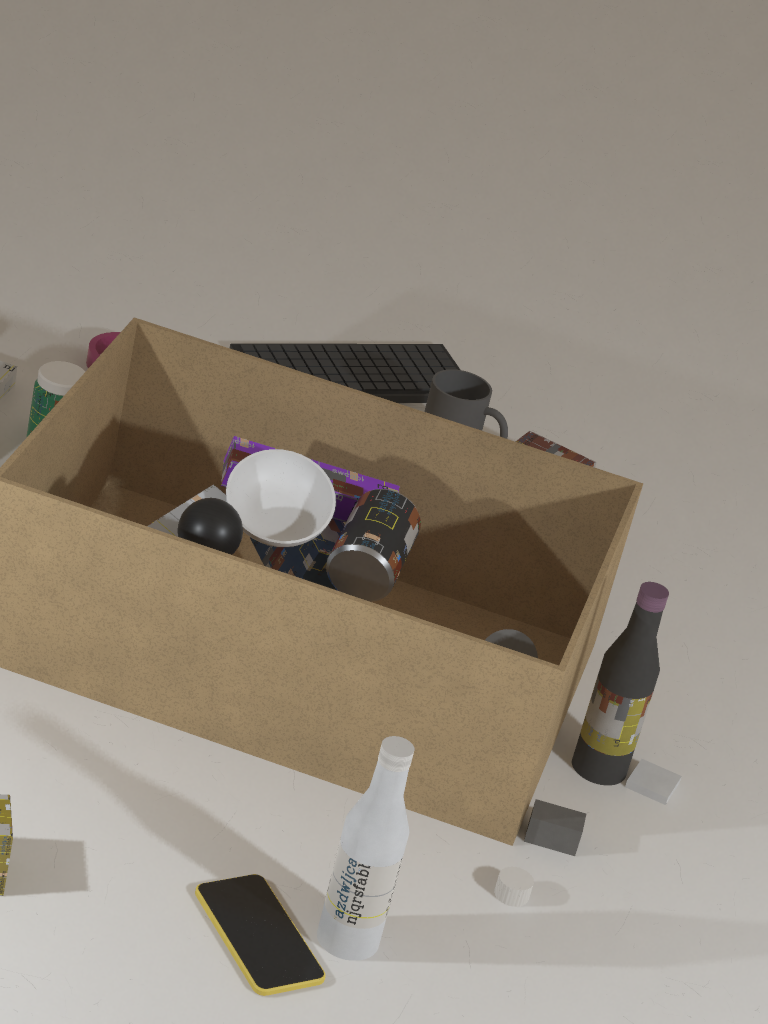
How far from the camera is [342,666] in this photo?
2.57 m

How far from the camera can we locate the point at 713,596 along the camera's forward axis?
3.09m

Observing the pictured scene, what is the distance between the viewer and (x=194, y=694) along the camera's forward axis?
263.8 centimetres

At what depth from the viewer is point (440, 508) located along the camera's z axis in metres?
2.92

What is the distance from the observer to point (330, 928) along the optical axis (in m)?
2.42

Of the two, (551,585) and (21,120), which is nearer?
(551,585)

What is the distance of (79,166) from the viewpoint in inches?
146.57

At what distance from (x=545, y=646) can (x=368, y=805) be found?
2.034 feet

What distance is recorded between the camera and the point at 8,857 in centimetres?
237.5

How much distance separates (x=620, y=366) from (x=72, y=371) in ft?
2.81

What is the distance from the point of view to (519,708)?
2.54 m

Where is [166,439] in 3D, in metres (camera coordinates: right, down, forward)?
(-0.249, -0.083, 2.976)

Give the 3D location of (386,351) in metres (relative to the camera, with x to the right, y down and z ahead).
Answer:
(0.003, -0.210, 3.408)

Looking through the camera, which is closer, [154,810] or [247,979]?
[247,979]

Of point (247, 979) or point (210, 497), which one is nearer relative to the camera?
point (247, 979)

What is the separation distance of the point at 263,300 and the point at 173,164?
40.0cm

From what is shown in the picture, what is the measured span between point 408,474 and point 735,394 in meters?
0.79
